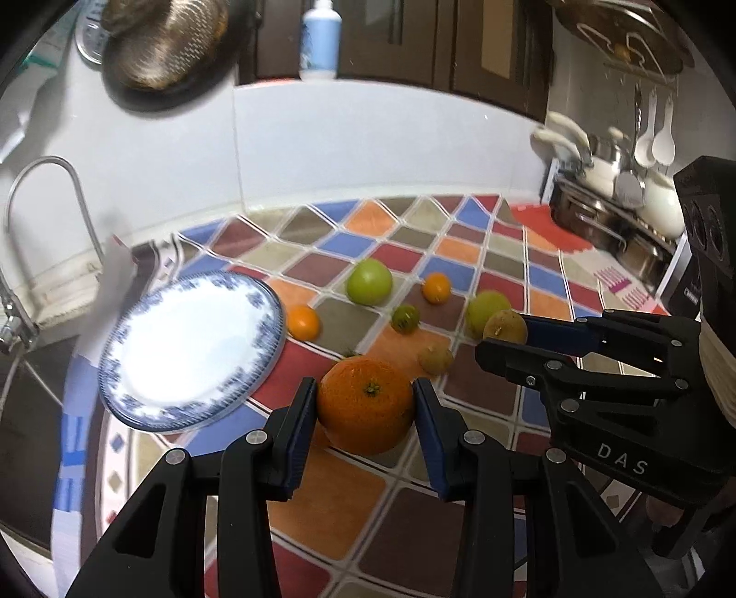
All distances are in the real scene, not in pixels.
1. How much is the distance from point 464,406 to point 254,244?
36.6 cm
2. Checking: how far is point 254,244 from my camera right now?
40.6 cm
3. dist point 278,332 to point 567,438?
23.6 cm
